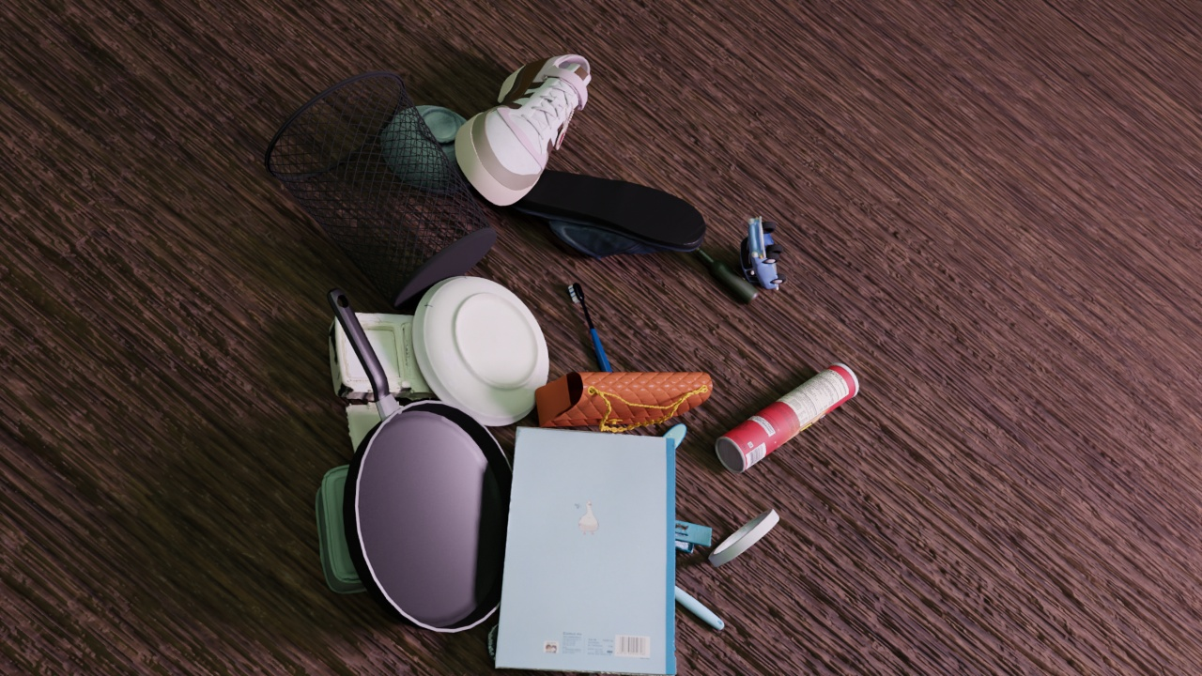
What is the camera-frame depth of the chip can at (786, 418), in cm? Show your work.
Edges: (720, 462), (854, 373)
Real size across the line of sight: about 20.5 cm
Apparent size = sqrt((854 - 720)^2 + (462 - 373)^2) = 161 px
Focal length: about 860 px
Depth = focal length * real size / apparent size = 860 * 20.5 / 161 = 109.5 cm
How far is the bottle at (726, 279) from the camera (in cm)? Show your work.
Edges: (694, 252), (755, 298)
Real size across the line of sight: about 10.5 cm
Apparent size = sqrt((755 - 694)^2 + (298 - 252)^2) = 76 px
Depth = focal length * real size / apparent size = 860 * 10.5 / 76 = 118.8 cm
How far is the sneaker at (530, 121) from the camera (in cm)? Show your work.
Edges: (587, 60), (471, 184)
Real size across the line of sight: about 21.1 cm
Apparent size = sqrt((587 - 471)^2 + (184 - 60)^2) = 170 px
Depth = focal length * real size / apparent size = 860 * 21.1 / 170 = 106.7 cm
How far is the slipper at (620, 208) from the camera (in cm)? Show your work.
Edges: (515, 203), (704, 234)
Real size across the line of sight: about 24.9 cm
Apparent size = sqrt((704 - 515)^2 + (234 - 203)^2) = 192 px
Depth = focal length * real size / apparent size = 860 * 24.9 / 192 = 111.5 cm
